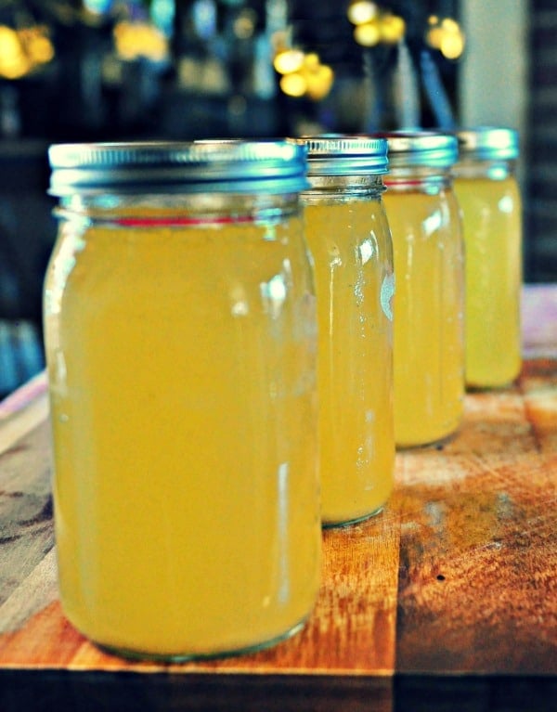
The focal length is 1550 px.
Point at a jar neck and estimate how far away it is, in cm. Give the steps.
Position in the image: (179, 208)
Edges: (55, 210), (300, 204)
Apparent span = √((300 - 55)² + (210 - 204)²) = 245 px
Real span ≈ 8.4 cm
Distance = focal length · real span / apparent span = 1550 · 8.4 / 245 = 53.1 cm
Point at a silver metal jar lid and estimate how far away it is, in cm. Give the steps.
Position in the image: (178, 168)
Edges: (52, 168), (306, 166)
Apparent span = √((306 - 52)² + (168 - 166)²) = 254 px
Real span ≈ 8.6 cm
Distance = focal length · real span / apparent span = 1550 · 8.6 / 254 = 52.5 cm
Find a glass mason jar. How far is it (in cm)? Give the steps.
Position in the image: (182, 397)
Edges: (174, 145), (193, 657)
Apparent span = √((193 - 174)² + (657 - 145)²) = 512 px
Real span ≈ 18.0 cm
Distance = focal length · real span / apparent span = 1550 · 18.0 / 512 = 54.5 cm
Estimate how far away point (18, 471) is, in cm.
77.5
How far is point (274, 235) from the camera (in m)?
0.55
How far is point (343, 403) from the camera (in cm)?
66.9
